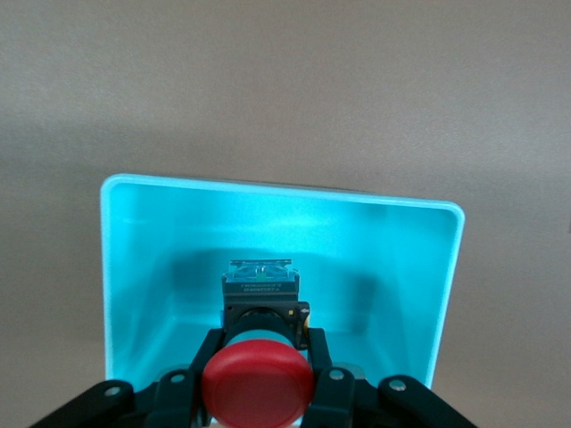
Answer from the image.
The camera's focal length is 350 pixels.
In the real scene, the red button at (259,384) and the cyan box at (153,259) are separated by 96 millimeters, point to point.
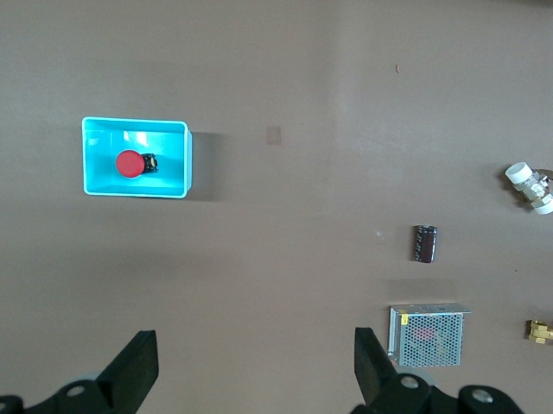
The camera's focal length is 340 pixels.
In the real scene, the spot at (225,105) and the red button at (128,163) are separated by 176 millimeters, point to point.
